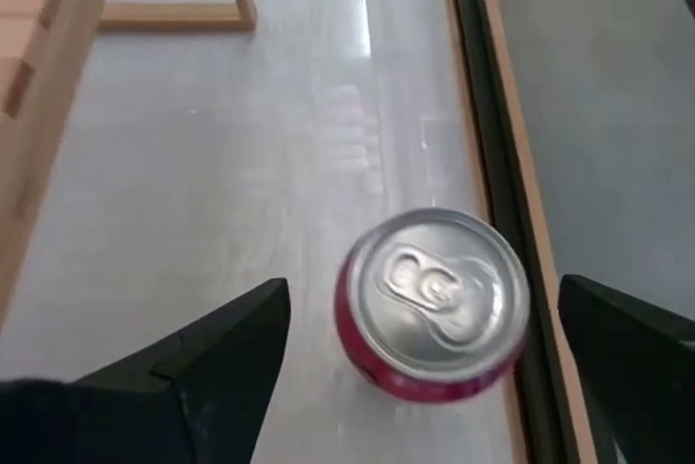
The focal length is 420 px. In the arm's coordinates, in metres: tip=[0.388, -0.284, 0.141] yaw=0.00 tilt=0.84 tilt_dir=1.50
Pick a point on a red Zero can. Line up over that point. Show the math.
Red Zero can: at (430, 289)
Going straight down, the gripper lands at: (411, 325)
Offset right in the image ≈ 0.007 m
Offset up in the image ≈ 0.012 m
Image right, in the arm's axes = (cos(yaw), sin(yaw)) = (cos(0.00), sin(0.00)) = (1.000, 0.000)
Image up, in the arm's axes = (-sin(yaw), cos(yaw)) = (0.000, 1.000)
Move = offset right * image right + offset up * image up = 0.007 * (1.000, 0.000) + 0.012 * (0.000, 1.000) = (0.007, 0.012) m
Goal = tip + move = (0.388, -0.284) + (0.007, 0.012) = (0.395, -0.272) m
Distance to move = sqrt(0.007^2 + 0.012^2) = 0.014 m
Lined up already (within 0.02 m)? 0.014 < 0.02, so yes
